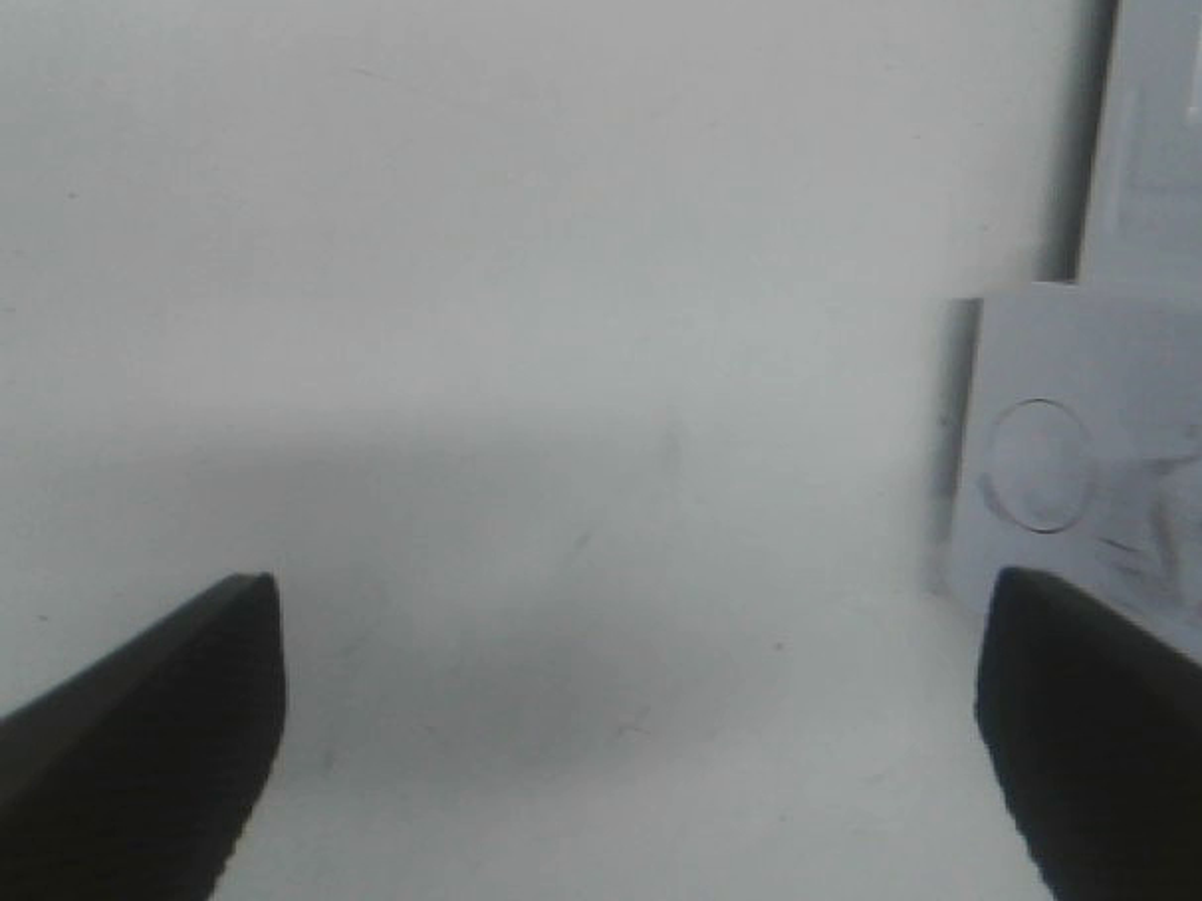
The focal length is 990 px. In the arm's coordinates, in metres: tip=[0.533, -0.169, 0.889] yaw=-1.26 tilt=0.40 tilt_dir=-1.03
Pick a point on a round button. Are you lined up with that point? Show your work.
Round button: pixel (1038, 453)
Spot straight below the gripper: (407, 370)
Gap right in the picture ≈ 0.165 m
Gap up in the picture ≈ -0.028 m
Picture right, in the arm's axes = (cos(yaw), sin(yaw)) = (cos(-1.26), sin(-1.26)) = (0.306, -0.952)
Picture up, in the arm's axes = (-sin(yaw), cos(yaw)) = (0.952, 0.306)
Move = gap right × picture right + gap up × picture up = 0.165 × (0.306, -0.952) + (-0.028) × (0.952, 0.306) = (0.024, -0.166) m
Target = tip + move = (0.533, -0.169) + (0.024, -0.166) = (0.557, -0.335) m
Length of the move = √(0.024² + (-0.166)²) = 0.168 m
Lined up (within 0.02 m)? 0.168 ≥ 0.02, so no
